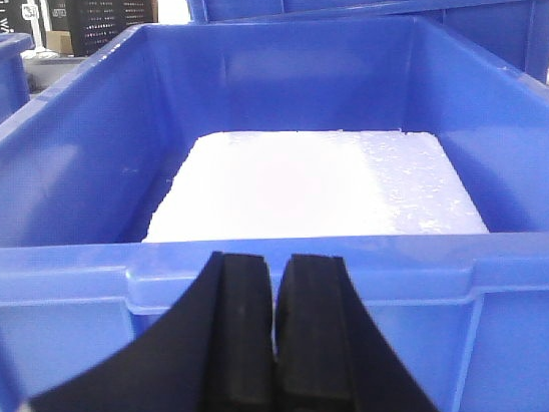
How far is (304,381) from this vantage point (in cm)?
7.6

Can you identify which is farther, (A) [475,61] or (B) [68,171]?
(A) [475,61]

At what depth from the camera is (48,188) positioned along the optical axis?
1.016ft

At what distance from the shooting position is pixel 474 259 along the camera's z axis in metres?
0.156

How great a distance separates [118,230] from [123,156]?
72 millimetres

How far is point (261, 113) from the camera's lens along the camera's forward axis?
2.023ft

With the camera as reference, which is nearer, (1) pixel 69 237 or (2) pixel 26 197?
(2) pixel 26 197

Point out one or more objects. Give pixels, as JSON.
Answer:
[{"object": "blue crate", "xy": [272, 246]}, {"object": "white foam slab", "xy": [313, 186]}]

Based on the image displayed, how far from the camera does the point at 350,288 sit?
10.1 cm

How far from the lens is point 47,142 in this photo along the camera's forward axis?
12.23 inches

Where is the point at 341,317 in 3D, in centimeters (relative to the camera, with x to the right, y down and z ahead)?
(1.2, 2.0, 9.1)

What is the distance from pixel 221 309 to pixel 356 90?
54.4 cm

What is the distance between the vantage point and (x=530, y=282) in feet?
0.543

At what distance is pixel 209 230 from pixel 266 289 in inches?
9.86

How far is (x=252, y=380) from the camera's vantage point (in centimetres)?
7.7

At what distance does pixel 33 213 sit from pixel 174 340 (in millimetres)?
246

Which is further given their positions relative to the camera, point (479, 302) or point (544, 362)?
point (544, 362)

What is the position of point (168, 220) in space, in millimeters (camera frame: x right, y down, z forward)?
(-77, 10, 359)
